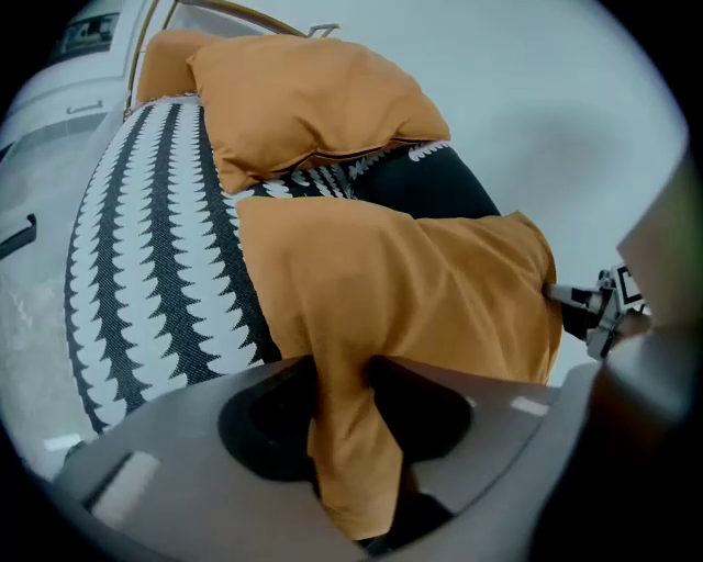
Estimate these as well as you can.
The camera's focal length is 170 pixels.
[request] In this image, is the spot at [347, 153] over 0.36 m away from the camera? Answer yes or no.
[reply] No.
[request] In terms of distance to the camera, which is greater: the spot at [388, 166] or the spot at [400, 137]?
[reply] The spot at [388, 166].
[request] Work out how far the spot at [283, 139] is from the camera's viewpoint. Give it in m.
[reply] 0.176 m.
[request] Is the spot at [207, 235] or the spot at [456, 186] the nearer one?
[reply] The spot at [207, 235].
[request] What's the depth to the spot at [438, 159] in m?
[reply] 0.318 m.
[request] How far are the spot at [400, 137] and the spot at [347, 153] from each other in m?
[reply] 0.142 m.
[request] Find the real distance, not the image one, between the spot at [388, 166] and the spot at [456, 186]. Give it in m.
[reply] 0.173 m.
